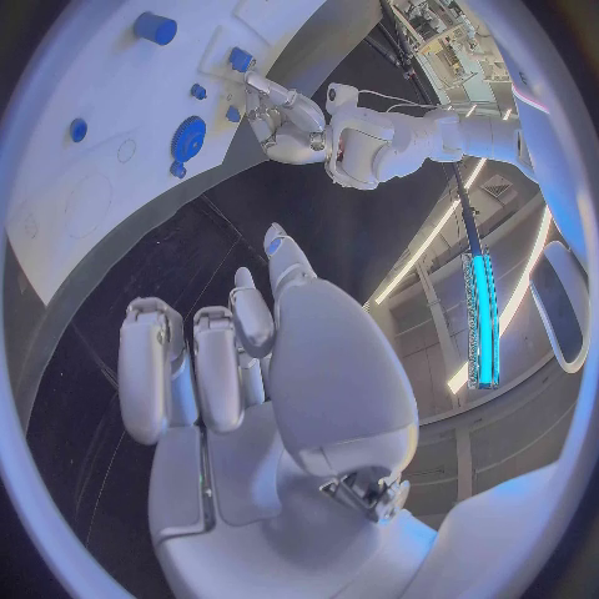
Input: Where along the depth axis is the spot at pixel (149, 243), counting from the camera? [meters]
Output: Approximately 0.569 m.
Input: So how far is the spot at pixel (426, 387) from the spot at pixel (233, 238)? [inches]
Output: I'd say 111.1 in.
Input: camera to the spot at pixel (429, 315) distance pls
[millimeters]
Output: Depth: 2162 mm.
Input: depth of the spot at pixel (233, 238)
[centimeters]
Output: It's about 91.5 cm away.
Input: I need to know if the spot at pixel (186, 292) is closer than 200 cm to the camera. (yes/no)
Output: Yes.
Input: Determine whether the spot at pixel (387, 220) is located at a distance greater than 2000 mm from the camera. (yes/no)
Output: No.
